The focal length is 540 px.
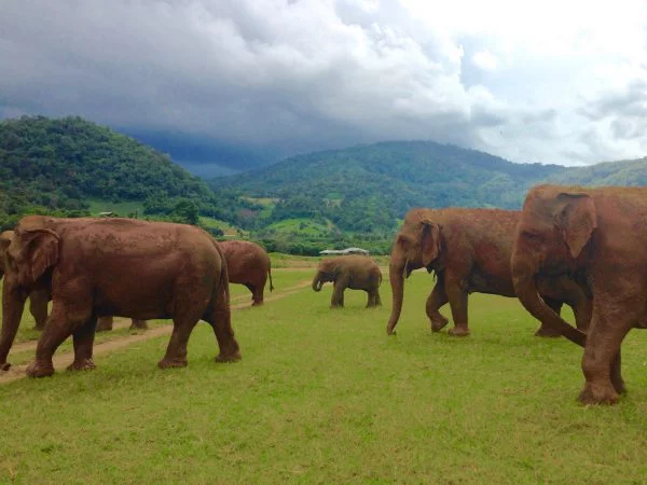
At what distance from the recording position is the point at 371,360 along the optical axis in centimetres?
980

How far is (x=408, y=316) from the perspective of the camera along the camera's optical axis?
1828 cm

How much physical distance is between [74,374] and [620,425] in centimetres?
815

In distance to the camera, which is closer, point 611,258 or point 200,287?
point 611,258

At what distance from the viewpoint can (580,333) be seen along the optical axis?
6965 mm

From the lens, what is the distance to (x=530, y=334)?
514 inches

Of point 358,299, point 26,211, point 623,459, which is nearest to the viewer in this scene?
point 623,459

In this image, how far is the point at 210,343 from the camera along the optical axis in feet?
41.0

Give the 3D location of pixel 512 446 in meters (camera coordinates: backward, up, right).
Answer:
(-5.34, -2.04, 1.89)

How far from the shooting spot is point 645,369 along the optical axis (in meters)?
8.72

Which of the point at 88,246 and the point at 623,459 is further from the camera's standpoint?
the point at 88,246

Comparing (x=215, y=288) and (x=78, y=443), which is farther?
(x=215, y=288)

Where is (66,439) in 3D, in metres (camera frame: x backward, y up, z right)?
(-5.84, -2.14, -2.80)

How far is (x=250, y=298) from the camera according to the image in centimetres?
2750

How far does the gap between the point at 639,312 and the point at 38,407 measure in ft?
25.3

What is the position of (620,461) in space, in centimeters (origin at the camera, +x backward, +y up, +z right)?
(-493, -202, 273)

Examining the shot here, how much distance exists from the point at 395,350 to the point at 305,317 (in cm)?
693

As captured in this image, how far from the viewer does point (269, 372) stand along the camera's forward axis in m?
9.00

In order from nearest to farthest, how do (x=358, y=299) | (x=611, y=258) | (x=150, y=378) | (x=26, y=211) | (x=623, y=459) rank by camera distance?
(x=623, y=459), (x=611, y=258), (x=150, y=378), (x=358, y=299), (x=26, y=211)

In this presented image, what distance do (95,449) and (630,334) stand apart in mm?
11873

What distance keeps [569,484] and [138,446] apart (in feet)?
13.7

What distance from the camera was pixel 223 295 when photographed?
10062 millimetres

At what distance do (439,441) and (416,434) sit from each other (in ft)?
0.91
